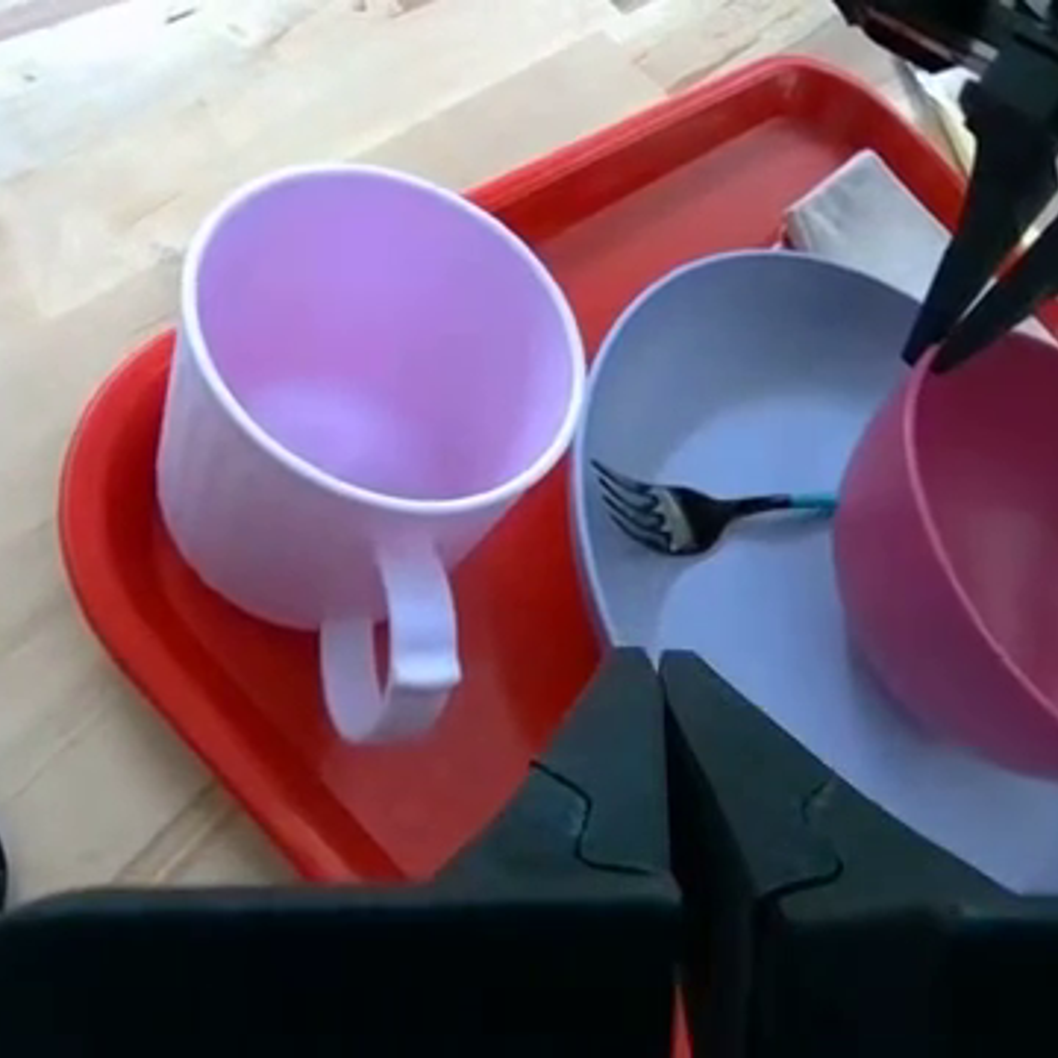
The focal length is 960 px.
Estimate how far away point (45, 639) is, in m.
0.230
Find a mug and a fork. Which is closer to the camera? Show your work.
Mug: at (377, 365), depth ≈ 26.2 cm
Fork: at (677, 518), depth ≈ 31.7 cm
Compare the depths: 26.2 < 31.7
Answer: mug
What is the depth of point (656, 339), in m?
0.329
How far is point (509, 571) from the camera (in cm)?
29.3
